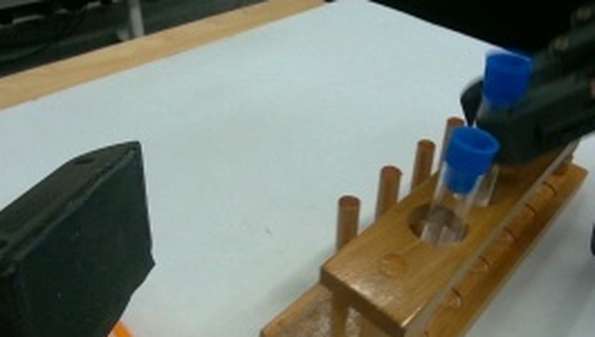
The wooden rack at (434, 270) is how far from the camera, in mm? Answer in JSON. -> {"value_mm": 164}
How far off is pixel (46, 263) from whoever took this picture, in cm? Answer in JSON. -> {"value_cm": 6.6}
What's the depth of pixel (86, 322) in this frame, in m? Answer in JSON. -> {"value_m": 0.075}
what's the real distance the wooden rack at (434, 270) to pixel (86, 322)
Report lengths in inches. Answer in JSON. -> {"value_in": 4.7}
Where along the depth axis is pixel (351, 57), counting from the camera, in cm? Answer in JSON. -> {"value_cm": 48.7}
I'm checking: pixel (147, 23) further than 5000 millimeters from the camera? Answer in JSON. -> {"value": false}
